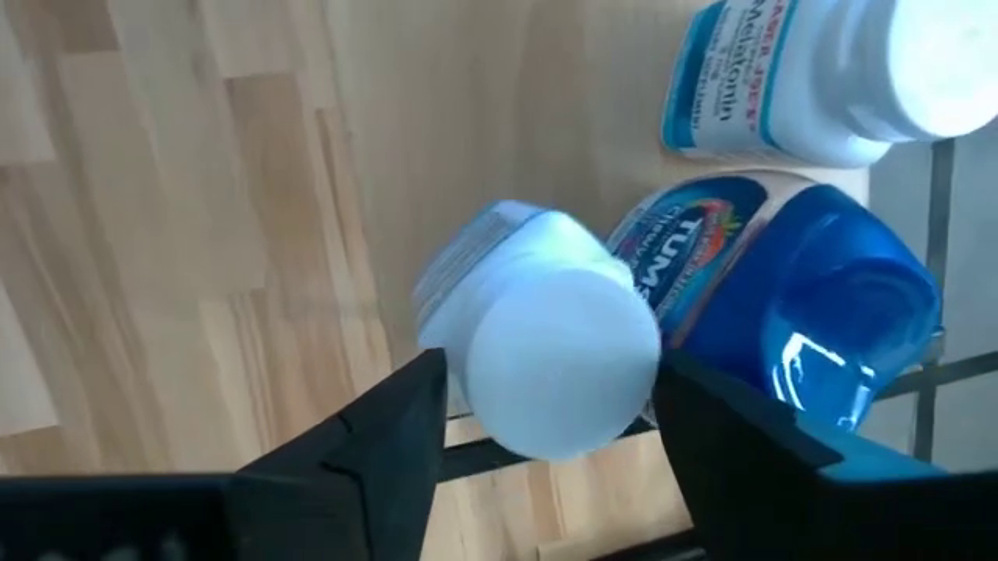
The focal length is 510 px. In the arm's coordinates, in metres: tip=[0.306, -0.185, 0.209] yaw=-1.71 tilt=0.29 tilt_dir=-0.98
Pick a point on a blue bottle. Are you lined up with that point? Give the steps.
Blue bottle: at (785, 285)
Going straight down, the gripper lands at: (557, 367)
Offset right in the image: about 0.043 m
Offset up in the image: about 0.019 m
Image right, in the arm's axes = (cos(yaw), sin(yaw)) = (cos(-1.71), sin(-1.71)) = (-0.139, -0.990)
Image up, in the arm's axes = (-sin(yaw), cos(yaw)) = (0.990, -0.139)
Move = offset right * image right + offset up * image up = 0.043 * (-0.139, -0.990) + 0.019 * (0.990, -0.139) = (0.013, -0.045) m
Goal = tip + move = (0.306, -0.185) + (0.013, -0.045) = (0.319, -0.230) m
Distance to move = sqrt(0.013^2 + (-0.045)^2) = 0.047 m
Lined up (within 0.02 m)? 0.047 >= 0.02, so no
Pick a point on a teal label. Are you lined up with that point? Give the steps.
Teal label: at (674, 240)
Going straight down, the gripper lands at: (557, 367)
Offset right in the image: about 0.042 m
Offset up in the image: about 0.025 m
Image right, in the arm's axes = (cos(yaw), sin(yaw)) = (cos(-1.71), sin(-1.71)) = (-0.139, -0.990)
Image up, in the arm's axes = (-sin(yaw), cos(yaw)) = (0.990, -0.139)
Move = offset right * image right + offset up * image up = 0.042 * (-0.139, -0.990) + 0.025 * (0.990, -0.139) = (0.019, -0.045) m
Goal = tip + move = (0.306, -0.185) + (0.019, -0.045) = (0.325, -0.230) m
Distance to move = sqrt(0.019^2 + (-0.045)^2) = 0.049 m
Lined up (within 0.02 m)? 0.049 >= 0.02, so no
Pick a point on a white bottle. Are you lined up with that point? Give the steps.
White bottle: at (816, 80)
Going straight down, the gripper lands at: (557, 367)
Offset right in the image: about 0.060 m
Offset up in the image: about 0.063 m
Image right, in the arm's axes = (cos(yaw), sin(yaw)) = (cos(-1.71), sin(-1.71)) = (-0.139, -0.990)
Image up, in the arm's axes = (-sin(yaw), cos(yaw)) = (0.990, -0.139)
Move = offset right * image right + offset up * image up = 0.060 * (-0.139, -0.990) + 0.063 * (0.990, -0.139) = (0.054, -0.068) m
Goal = tip + move = (0.306, -0.185) + (0.054, -0.068) = (0.360, -0.253) m
Distance to move = sqrt(0.054^2 + (-0.068)^2) = 0.087 m
Lined up (within 0.02 m)? 0.087 >= 0.02, so no
